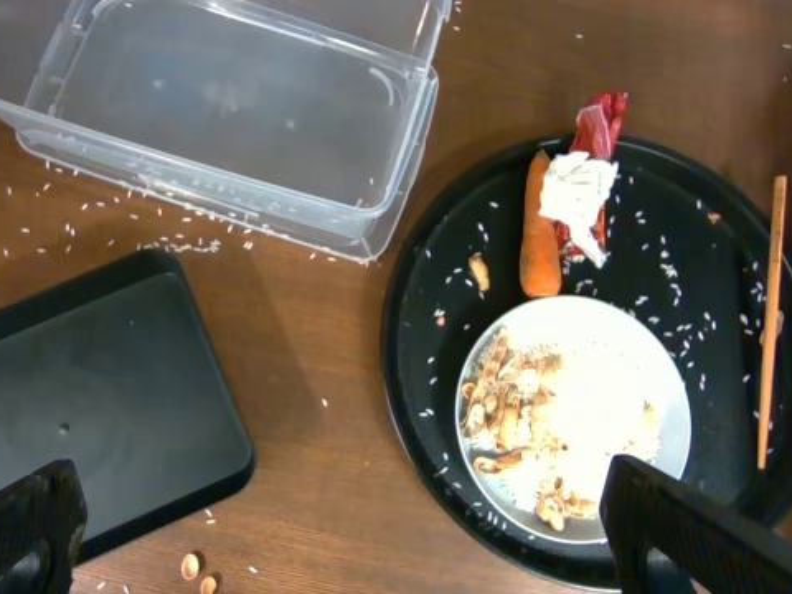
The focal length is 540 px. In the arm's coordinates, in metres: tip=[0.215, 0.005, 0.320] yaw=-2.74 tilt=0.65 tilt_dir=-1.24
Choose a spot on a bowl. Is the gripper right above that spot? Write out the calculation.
Bowl: pixel (571, 324)
Spot straight below the gripper: (321, 419)
Gap right in the image ≈ 0.200 m
Gap up in the image ≈ 0.076 m
Image right, in the arm's axes = (cos(yaw), sin(yaw)) = (cos(-2.74), sin(-2.74)) = (-0.920, -0.391)
Image up, in the arm's axes = (-sin(yaw), cos(yaw)) = (0.391, -0.920)
Move = gap right × image right + gap up × image up = 0.200 × (-0.920, -0.391) + 0.076 × (0.391, -0.920) = (-0.154, -0.148) m
Target = tip + move = (0.215, 0.005) + (-0.154, -0.148) = (0.061, -0.143) m
Distance to move = √((-0.154)² + (-0.148)²) = 0.214 m
Lined up (within 0.02 m)? 0.214 ≥ 0.02, so no
